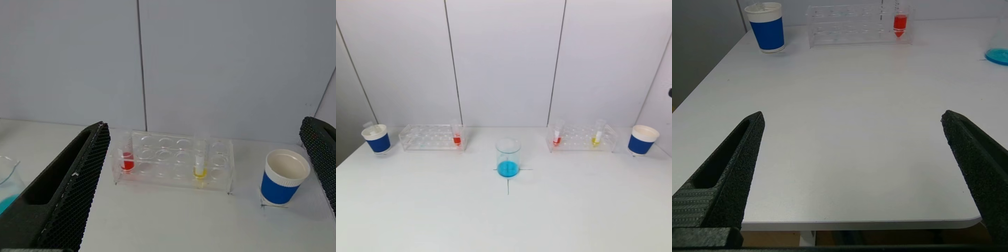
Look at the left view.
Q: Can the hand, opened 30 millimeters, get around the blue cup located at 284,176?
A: No.
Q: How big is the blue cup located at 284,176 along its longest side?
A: Approximately 107 millimeters.
